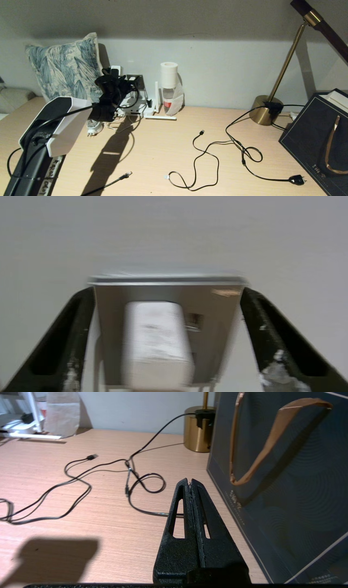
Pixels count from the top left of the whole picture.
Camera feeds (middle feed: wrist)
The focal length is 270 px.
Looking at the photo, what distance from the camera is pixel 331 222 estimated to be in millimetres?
148

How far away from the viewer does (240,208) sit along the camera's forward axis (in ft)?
0.455

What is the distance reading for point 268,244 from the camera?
0.150m

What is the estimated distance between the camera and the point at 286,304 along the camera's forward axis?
0.564ft

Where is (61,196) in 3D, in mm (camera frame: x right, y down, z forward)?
(-55, -48, 126)

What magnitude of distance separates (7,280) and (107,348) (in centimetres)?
7.1

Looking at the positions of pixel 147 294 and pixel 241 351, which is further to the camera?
pixel 241 351

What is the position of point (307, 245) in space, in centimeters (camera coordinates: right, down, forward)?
(7.2, -2.6, 15.3)

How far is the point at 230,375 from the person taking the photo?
0.201 meters

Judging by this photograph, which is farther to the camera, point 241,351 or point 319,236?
point 241,351

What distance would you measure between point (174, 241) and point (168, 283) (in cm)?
2.2

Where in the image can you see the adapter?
(157, 342)

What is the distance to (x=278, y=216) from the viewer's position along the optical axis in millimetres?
143

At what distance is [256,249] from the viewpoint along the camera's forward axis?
151 millimetres

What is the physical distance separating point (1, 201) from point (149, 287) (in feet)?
0.282

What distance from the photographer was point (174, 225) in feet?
0.455

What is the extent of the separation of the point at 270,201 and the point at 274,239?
0.020 m
